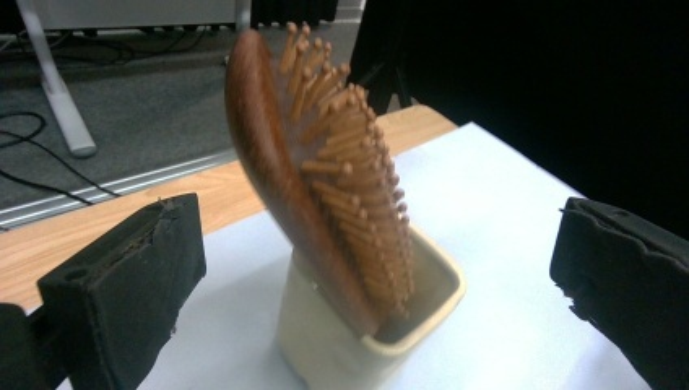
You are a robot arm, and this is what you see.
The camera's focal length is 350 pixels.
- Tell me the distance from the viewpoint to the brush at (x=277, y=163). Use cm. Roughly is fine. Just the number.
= 9
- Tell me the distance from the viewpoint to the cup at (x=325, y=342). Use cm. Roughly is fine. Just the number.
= 19
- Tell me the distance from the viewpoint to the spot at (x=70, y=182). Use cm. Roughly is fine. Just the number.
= 108
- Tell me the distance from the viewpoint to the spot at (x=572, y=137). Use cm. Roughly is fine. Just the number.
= 105
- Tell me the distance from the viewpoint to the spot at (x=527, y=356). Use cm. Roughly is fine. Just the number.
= 30
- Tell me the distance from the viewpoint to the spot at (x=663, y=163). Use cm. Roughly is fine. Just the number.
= 90
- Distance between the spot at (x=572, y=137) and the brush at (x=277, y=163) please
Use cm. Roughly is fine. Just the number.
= 120
